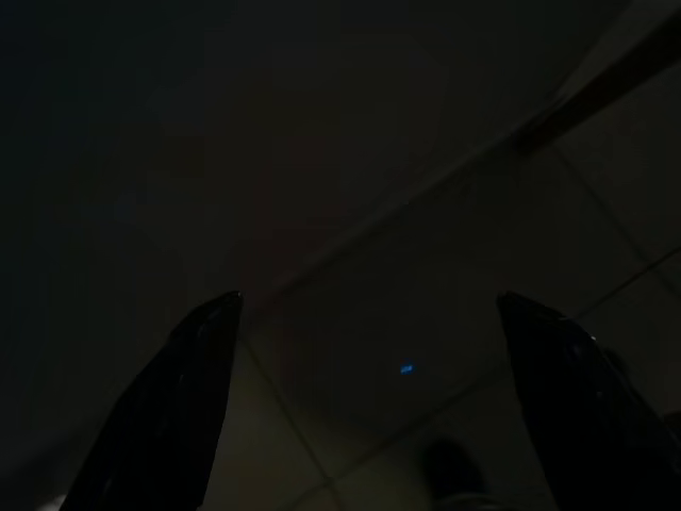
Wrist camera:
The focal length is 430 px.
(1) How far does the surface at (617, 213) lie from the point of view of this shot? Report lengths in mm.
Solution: Somewhere near 634mm.
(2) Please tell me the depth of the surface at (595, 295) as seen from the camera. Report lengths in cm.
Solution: The depth is 62cm.
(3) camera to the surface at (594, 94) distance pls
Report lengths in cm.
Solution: Somewhere near 52cm.
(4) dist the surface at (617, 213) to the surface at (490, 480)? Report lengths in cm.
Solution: Straight line: 43cm.
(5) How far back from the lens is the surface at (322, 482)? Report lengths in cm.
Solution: About 62cm from the camera.
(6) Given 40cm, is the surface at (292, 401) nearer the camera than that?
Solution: no
